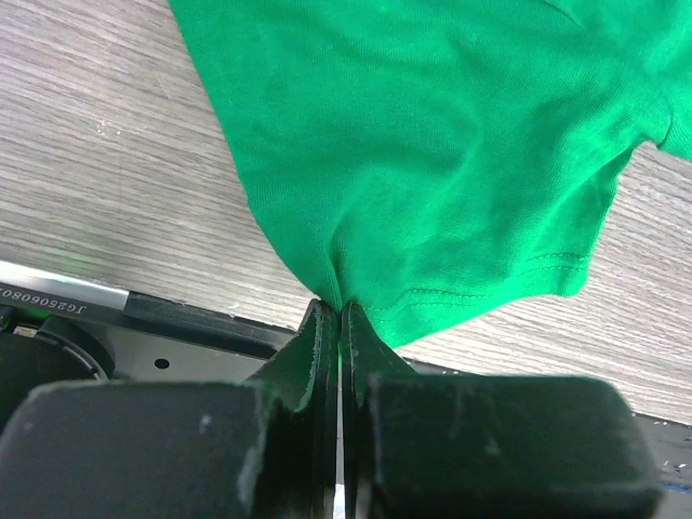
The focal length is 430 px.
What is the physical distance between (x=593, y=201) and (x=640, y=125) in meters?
0.03

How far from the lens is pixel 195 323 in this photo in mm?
183

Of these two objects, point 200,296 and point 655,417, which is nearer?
point 200,296

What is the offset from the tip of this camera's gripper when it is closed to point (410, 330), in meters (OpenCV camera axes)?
(0.032, 0.013, 0.045)

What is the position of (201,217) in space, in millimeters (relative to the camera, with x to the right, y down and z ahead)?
(-54, -16, 158)

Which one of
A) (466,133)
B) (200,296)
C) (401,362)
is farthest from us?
(200,296)

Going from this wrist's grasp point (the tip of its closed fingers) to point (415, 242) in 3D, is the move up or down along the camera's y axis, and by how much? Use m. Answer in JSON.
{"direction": "up", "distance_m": 0.026}

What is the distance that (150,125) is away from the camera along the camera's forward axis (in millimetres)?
139

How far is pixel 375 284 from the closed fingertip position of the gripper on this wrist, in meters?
0.03

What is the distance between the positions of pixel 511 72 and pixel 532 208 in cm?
5.3

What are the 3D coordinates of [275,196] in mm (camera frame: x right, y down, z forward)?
(-26, -24, 152)

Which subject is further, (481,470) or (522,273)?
(522,273)

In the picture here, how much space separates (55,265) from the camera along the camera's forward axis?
16.0cm

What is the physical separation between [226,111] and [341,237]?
0.196 feet

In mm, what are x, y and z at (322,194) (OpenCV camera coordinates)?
(-9, -25, 154)

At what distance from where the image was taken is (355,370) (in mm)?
86

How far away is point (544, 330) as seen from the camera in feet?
0.70

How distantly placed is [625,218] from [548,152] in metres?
0.06

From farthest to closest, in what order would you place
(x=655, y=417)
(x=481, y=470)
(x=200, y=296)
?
(x=655, y=417) > (x=200, y=296) > (x=481, y=470)

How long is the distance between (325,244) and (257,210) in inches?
1.11

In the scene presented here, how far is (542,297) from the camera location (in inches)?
7.97

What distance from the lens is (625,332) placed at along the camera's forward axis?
22.3 cm

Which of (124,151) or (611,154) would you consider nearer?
(124,151)

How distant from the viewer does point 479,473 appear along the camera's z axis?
30 mm

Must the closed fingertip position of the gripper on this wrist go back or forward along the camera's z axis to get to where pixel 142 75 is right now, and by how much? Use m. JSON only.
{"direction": "back", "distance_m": 0.019}

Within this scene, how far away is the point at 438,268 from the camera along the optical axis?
180mm

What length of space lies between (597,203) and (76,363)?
220 mm
